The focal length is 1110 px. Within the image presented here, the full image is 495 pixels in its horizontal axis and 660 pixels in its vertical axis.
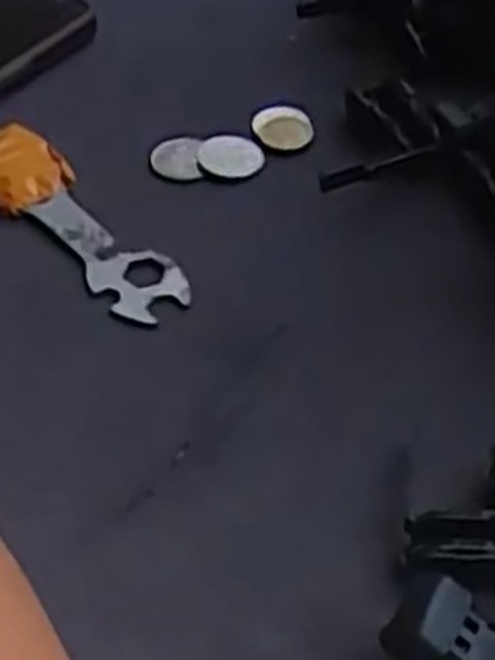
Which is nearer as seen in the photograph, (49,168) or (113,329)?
(113,329)

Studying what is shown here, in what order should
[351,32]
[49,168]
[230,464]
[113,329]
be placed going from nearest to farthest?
[230,464], [113,329], [49,168], [351,32]

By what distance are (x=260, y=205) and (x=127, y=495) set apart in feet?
0.466

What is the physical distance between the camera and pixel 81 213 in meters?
0.400

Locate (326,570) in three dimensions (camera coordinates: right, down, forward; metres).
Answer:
(0.022, 0.066, 0.299)

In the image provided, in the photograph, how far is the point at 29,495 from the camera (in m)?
0.316

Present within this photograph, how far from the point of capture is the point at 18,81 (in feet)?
1.508

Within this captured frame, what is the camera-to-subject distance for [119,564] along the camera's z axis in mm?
302

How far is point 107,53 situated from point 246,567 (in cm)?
25.9

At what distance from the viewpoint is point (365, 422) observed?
334 millimetres

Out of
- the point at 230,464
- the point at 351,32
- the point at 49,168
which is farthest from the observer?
the point at 351,32

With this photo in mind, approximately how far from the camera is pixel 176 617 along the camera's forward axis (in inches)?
11.31

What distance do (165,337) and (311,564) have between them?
3.97 inches

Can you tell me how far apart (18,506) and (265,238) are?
140mm

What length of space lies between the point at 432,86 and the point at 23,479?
0.219 m

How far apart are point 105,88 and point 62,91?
18 millimetres

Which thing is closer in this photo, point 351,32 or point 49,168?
point 49,168

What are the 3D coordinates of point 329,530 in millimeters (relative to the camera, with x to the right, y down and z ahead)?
(23, 56, 307)

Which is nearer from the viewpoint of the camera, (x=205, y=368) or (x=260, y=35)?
(x=205, y=368)

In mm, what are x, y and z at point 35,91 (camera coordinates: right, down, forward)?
(-85, -95, 463)

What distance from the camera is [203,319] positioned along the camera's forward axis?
1.224 ft

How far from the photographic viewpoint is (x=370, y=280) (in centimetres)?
37.9

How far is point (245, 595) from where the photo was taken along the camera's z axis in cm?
29.2
